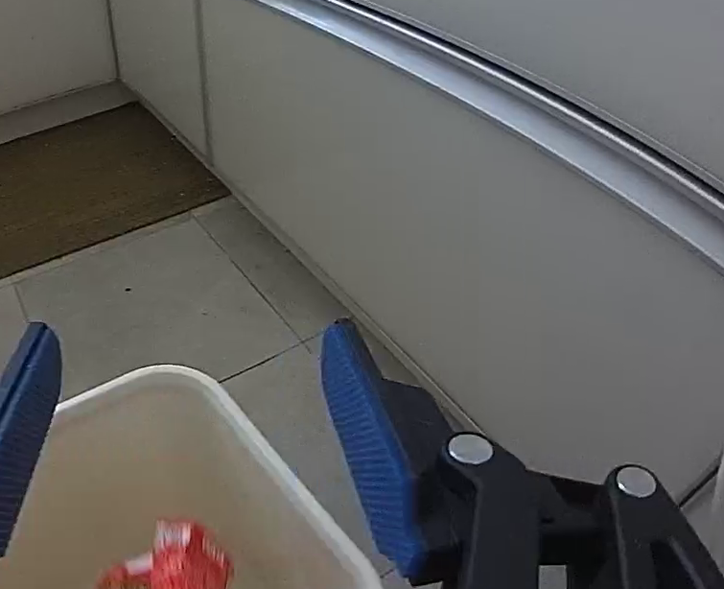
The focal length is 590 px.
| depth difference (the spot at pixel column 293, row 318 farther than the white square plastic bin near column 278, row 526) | 41.0 centimeters |
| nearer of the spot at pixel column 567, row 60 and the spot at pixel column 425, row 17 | the spot at pixel column 567, row 60 |
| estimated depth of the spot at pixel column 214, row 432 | 37.0 centimeters |
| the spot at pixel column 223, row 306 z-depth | 76.6 centimeters |
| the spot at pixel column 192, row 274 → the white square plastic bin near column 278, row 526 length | 51.4 centimeters |
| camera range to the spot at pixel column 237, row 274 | 81.0 centimeters |
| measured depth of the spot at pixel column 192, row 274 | 79.9 centimeters |
